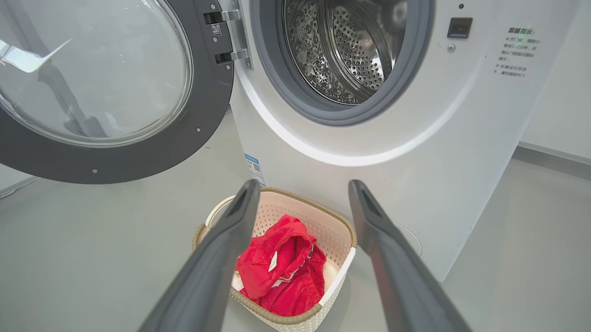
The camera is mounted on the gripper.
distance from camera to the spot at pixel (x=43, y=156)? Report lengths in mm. Approx. 356mm
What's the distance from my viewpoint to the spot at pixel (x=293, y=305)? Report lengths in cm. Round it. Approx. 40cm
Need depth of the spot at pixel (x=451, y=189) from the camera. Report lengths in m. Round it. Approx. 0.33m
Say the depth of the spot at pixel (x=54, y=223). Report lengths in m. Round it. Approx. 0.73m
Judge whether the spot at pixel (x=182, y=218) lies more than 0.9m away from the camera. Nope
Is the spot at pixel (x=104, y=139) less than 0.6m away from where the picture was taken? Yep
